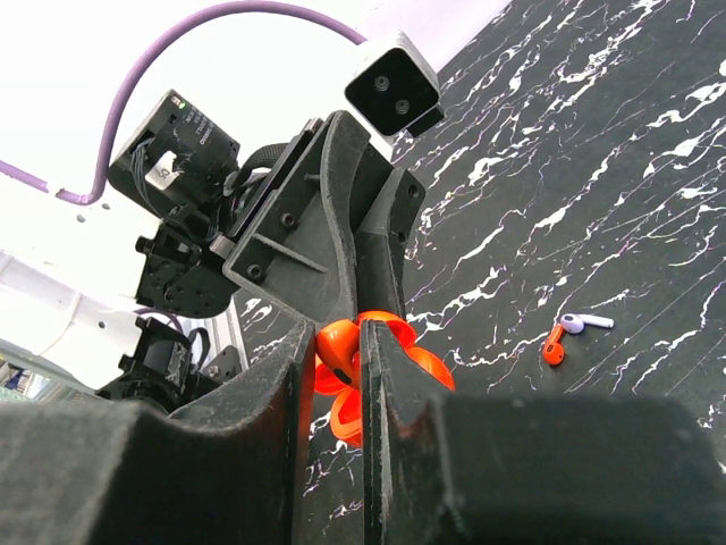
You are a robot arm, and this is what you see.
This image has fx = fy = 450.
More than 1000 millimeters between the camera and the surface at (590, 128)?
no

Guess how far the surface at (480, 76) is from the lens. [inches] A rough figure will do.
24 inches

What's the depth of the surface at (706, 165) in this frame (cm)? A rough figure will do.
33 centimeters

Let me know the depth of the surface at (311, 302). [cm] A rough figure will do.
18 centimeters

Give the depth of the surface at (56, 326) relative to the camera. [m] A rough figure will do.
0.37 meters

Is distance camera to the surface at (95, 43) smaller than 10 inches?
no

